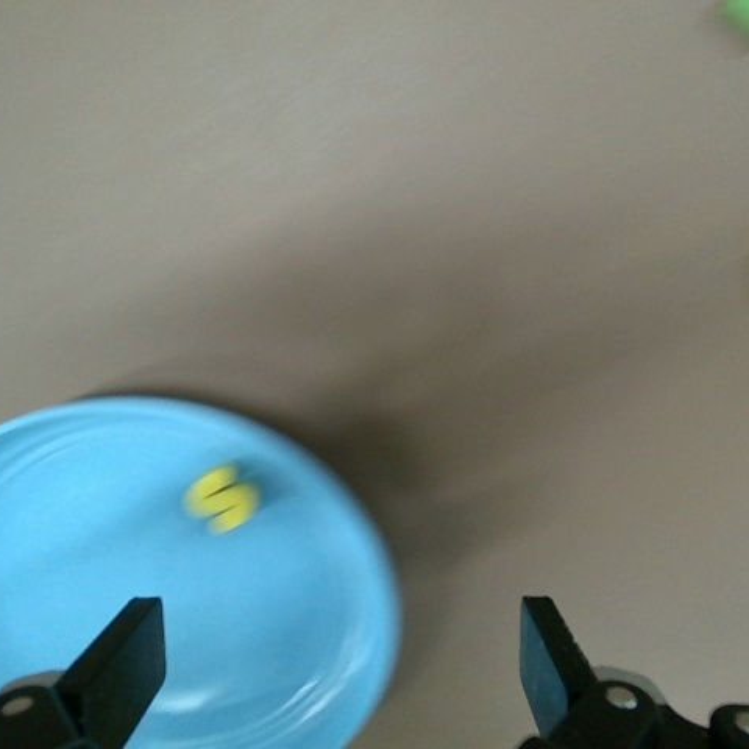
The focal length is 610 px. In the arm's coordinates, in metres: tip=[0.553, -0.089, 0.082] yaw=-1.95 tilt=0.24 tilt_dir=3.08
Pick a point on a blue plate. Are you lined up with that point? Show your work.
Blue plate: pixel (50, 521)
Where the gripper would land: (340, 463)
Gap right in the picture ~ -0.117 m
Gap up in the picture ~ -0.015 m
Picture right, in the arm's axes = (cos(yaw), sin(yaw)) = (cos(-1.95), sin(-1.95)) = (-0.370, -0.929)
Picture up, in the arm's axes = (-sin(yaw), cos(yaw)) = (0.929, -0.370)
Move = gap right * picture right + gap up * picture up = -0.117 * (-0.370, -0.929) + (-0.015) * (0.929, -0.370) = (0.029, 0.114) m
Goal = tip + move = (0.553, -0.089) + (0.029, 0.114) = (0.582, 0.025) m
Distance to move = sqrt(0.029**2 + 0.114**2) = 0.118 m
Lined up (within 0.02 m)? 0.118 >= 0.02, so no
